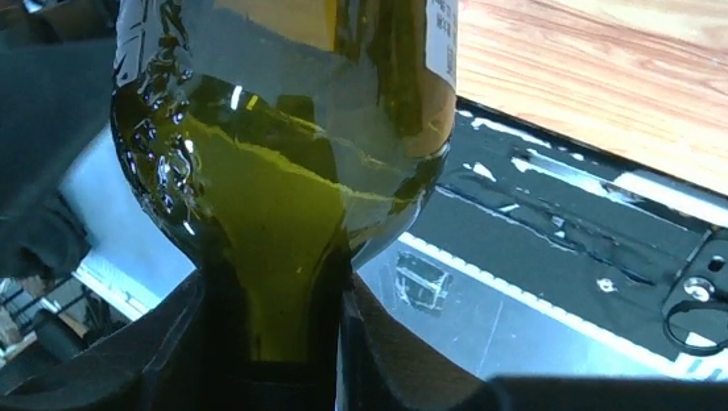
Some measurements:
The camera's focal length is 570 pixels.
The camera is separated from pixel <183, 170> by 98 millimeters.
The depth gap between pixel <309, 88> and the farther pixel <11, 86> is 77 millimeters.
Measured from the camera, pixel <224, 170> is 96 millimeters away.
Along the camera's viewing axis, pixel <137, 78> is 97 millimeters out.
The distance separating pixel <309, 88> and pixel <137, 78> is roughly 31 millimeters.
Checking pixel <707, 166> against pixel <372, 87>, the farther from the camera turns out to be pixel <707, 166>.
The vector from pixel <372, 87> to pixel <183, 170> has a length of 36 millimeters.
